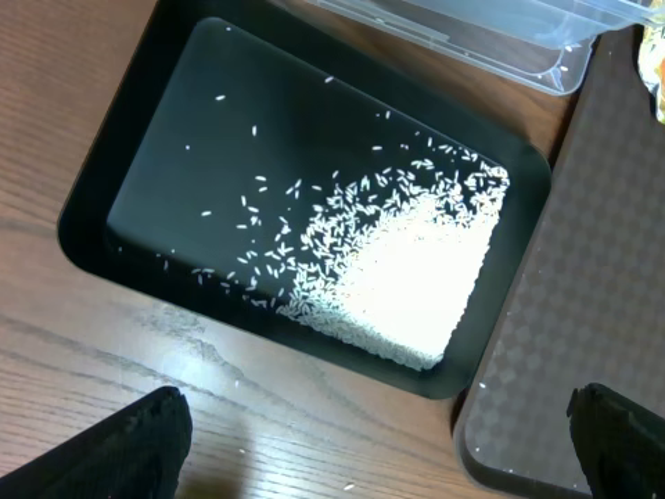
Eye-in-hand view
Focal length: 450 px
What's the sideways correction so the jaws line up with the black tray located at [150, 182]? In millimeters, please.
149 millimeters left or so.
How far is it, along the gripper's heading, from the fingertips to the black tray located at [150, 182]? In millimeters, please.
About 212 millimeters along the axis.
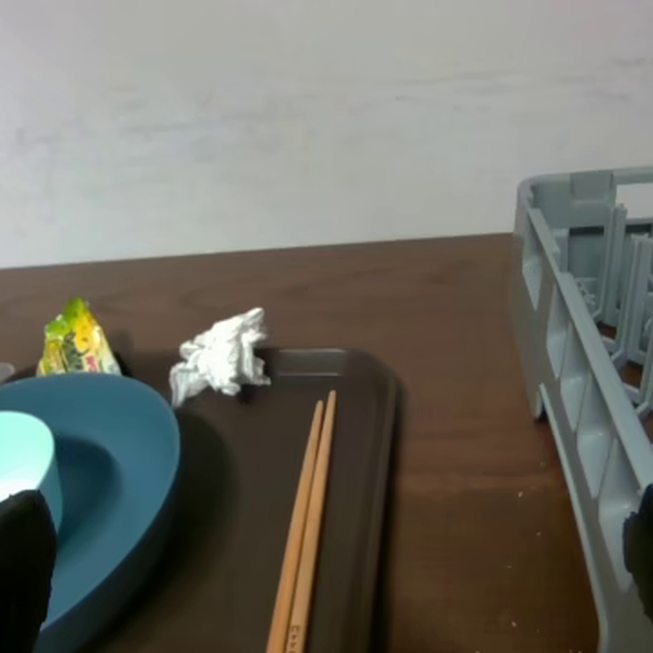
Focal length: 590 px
What's the sideways correction so the jaws line up with the small white tissue? In millimeters, please.
80 millimeters left or so.
How far is it, along the gripper's heading, from the fingertips to the black tray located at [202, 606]? In millimeters, please.
About 120 millimeters along the axis.
